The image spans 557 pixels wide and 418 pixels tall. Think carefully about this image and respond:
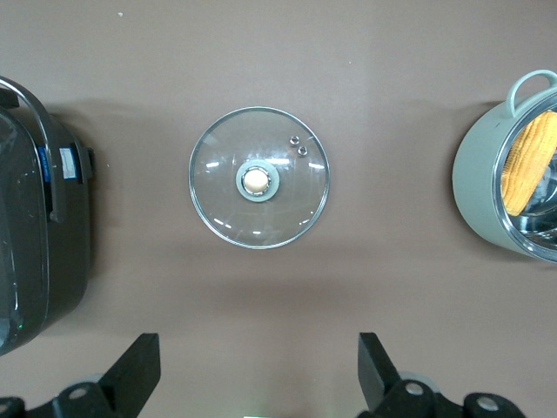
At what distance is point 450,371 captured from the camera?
62.2 cm

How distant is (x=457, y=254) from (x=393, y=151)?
21.6 centimetres

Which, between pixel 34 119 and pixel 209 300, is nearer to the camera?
pixel 34 119

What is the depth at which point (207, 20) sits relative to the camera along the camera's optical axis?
543 mm

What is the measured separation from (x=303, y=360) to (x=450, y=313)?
0.924 ft

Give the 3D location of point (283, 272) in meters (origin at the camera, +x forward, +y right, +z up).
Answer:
(0.602, 0.004, -0.106)

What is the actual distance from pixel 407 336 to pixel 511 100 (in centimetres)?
41.9

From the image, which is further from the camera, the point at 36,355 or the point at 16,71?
the point at 36,355

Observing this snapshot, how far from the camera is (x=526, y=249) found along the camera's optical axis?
1.494ft

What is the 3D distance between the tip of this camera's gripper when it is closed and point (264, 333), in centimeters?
48.3

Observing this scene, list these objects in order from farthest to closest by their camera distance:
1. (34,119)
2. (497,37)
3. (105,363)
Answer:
1. (105,363)
2. (497,37)
3. (34,119)

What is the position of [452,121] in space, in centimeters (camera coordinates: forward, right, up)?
(55.8, 28.4, 15.2)

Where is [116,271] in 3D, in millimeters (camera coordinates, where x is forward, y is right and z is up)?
(609, -300, -106)

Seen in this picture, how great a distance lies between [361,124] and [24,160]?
0.48m

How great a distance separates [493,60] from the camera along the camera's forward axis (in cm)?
54.2

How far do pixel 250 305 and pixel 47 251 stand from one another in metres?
0.33

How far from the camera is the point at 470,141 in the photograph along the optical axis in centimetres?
51.6

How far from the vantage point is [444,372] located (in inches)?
24.49

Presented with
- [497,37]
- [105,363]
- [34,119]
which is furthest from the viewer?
[105,363]

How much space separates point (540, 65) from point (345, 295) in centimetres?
49.6

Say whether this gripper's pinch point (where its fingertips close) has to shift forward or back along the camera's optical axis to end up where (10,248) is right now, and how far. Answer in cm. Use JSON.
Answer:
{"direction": "forward", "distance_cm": 24.4}

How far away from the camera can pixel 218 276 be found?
0.61 meters

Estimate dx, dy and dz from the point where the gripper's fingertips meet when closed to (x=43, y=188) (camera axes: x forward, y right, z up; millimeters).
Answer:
(278, -304, 94)

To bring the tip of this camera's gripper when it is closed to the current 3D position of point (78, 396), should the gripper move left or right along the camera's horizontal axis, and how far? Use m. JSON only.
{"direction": "left", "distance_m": 0.051}

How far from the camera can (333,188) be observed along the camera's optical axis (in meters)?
0.58

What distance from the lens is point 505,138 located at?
1.424ft
